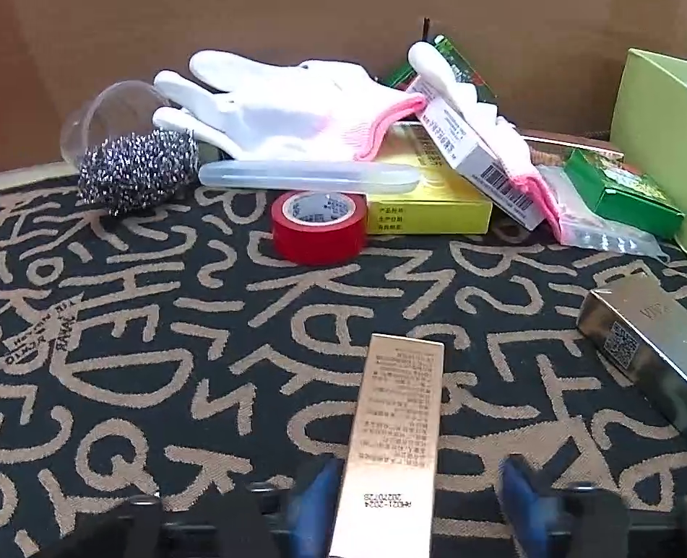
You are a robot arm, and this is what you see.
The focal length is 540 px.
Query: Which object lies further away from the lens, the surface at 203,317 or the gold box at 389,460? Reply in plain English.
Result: Seen from the camera, of the surface at 203,317 and the gold box at 389,460 the further one is the surface at 203,317.
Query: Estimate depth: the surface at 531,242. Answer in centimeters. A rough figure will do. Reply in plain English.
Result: The distance from the camera to the surface at 531,242 is 27 cm.
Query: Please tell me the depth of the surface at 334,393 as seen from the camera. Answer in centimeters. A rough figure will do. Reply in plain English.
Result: As far as I can tell, the surface at 334,393 is 19 cm from the camera.
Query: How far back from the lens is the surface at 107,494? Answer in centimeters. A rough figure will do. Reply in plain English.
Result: The surface at 107,494 lies at roughly 15 cm from the camera.
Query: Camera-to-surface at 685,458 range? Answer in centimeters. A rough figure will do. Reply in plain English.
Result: Relative to the camera, the surface at 685,458 sits at a depth of 16 cm.
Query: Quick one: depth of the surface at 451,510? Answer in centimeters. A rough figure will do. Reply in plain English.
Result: In camera coordinates, the surface at 451,510 has a depth of 15 cm.
